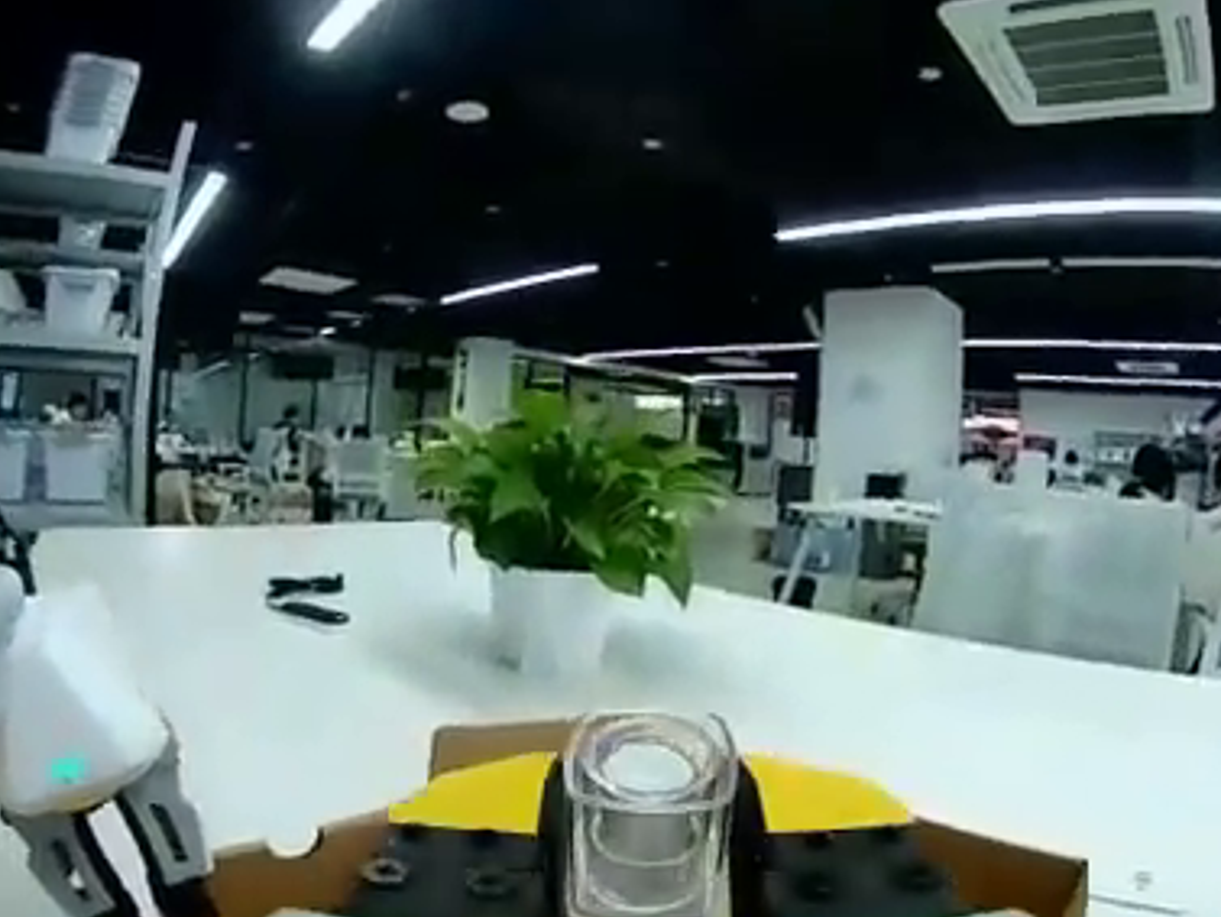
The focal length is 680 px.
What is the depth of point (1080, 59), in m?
1.748
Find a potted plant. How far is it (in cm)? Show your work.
Position in the image: (581, 507)
Edges: (486, 563), (713, 454)
Apparent span = sqrt((713 - 486)^2 + (563 - 454)^2) = 252 px
Real span ≈ 29.8 cm
Distance from the camera = focal length * real span / apparent span = 680 * 29.8 / 252 = 80.4 cm
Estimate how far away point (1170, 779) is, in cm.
43.0
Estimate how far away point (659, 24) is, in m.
2.342
